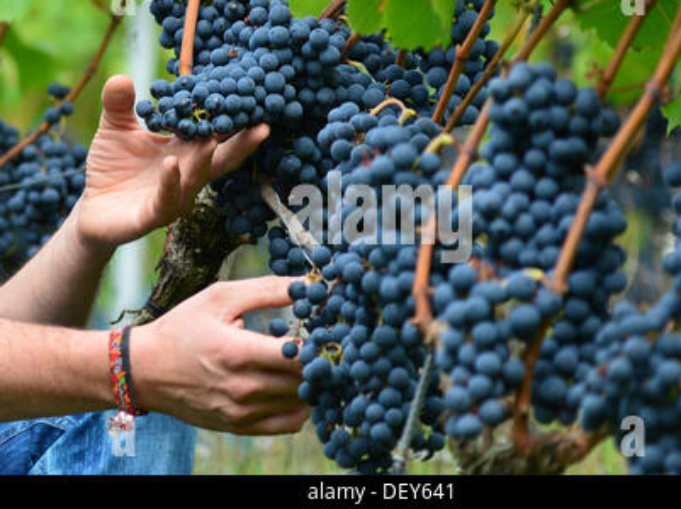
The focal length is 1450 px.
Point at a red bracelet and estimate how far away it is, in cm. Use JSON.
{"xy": [123, 370], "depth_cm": 106.2}
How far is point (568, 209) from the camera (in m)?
0.830
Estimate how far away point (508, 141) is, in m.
0.850
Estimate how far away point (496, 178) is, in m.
0.853
